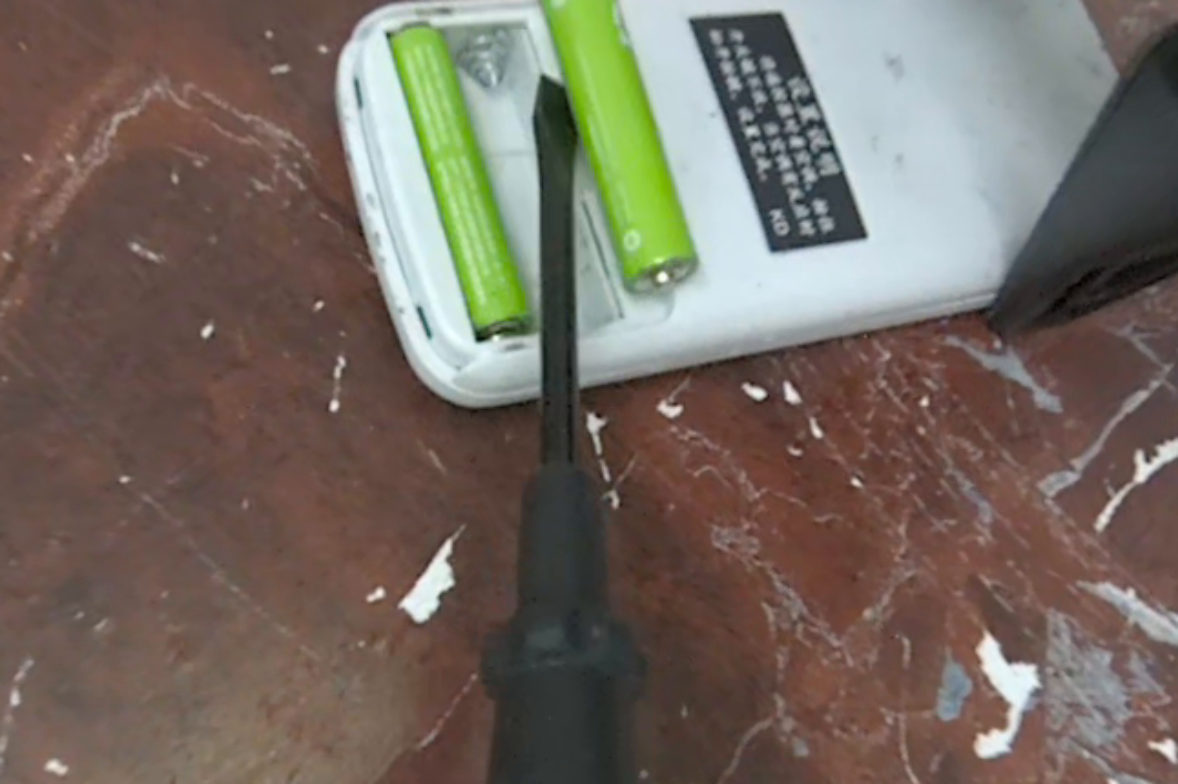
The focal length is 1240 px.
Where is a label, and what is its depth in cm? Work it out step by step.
Location: (806, 205)
Endpoints: (738, 15), (820, 245)
Size in pixels = sqrt((820 - 738)^2 + (245 - 15)^2) = 244 px
Actual size ≈ 3.6 cm
Depth = focal length * actual size / size in pixels = 1240 * 3.6 / 244 = 18.3 cm
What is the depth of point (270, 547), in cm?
16.0
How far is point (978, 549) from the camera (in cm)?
19.1
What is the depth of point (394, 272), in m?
0.164
